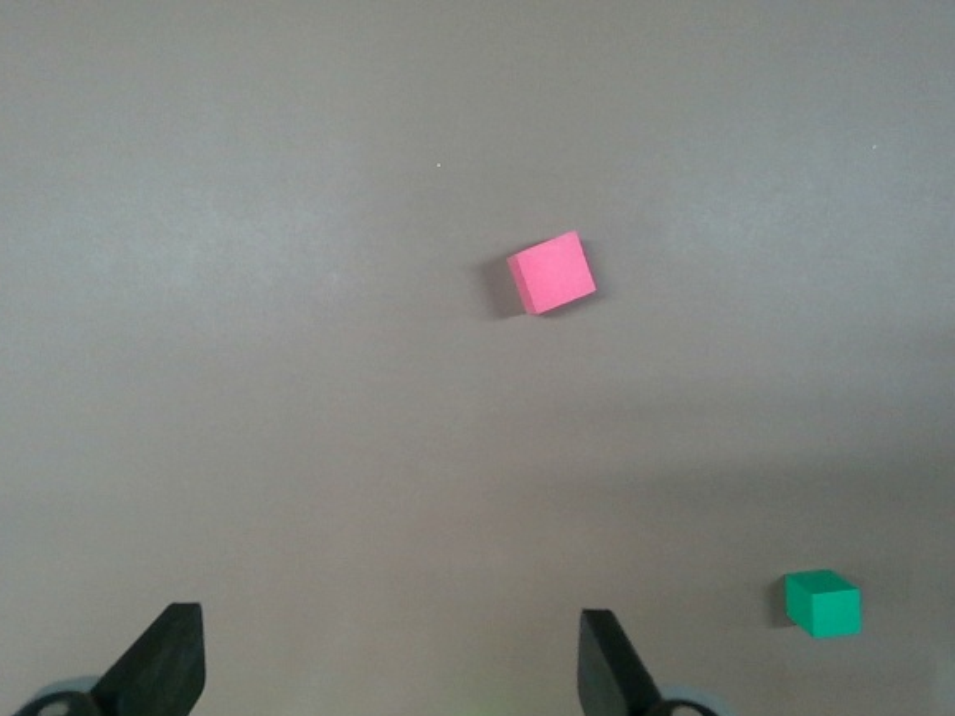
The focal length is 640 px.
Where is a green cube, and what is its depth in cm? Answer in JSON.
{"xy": [820, 598], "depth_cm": 65.1}
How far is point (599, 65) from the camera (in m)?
0.617
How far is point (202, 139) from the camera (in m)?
0.624
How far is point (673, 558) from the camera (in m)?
0.695
